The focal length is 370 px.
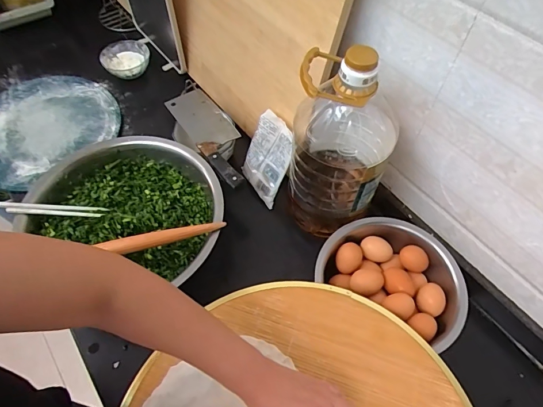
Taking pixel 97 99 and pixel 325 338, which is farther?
pixel 97 99

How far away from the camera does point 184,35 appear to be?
880 millimetres

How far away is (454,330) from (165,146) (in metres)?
0.593

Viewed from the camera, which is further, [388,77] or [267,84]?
[267,84]

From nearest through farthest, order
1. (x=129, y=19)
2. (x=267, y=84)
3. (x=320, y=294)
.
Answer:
1. (x=320, y=294)
2. (x=267, y=84)
3. (x=129, y=19)

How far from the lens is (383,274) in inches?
24.40

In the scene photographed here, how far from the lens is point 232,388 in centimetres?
39.4

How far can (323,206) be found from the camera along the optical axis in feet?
2.136

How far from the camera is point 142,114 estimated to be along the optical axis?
2.954 feet

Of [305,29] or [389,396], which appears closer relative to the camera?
[389,396]

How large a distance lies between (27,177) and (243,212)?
17.91 inches

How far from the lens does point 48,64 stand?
1.057 m

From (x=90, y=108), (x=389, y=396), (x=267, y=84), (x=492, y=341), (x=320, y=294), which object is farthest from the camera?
(x=90, y=108)

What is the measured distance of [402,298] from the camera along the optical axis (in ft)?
1.925

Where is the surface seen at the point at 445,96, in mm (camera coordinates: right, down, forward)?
(243, -149, 517)

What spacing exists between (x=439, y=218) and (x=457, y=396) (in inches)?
11.35

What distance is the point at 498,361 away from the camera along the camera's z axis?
0.601 meters

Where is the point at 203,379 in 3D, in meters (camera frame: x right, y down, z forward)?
(-0.088, 0.228, 0.479)

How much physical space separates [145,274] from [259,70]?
533 mm

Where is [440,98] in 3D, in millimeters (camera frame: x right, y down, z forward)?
(240, -149, 525)

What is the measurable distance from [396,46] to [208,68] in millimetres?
484

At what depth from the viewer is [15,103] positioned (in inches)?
34.83

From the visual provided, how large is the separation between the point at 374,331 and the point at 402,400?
0.089m
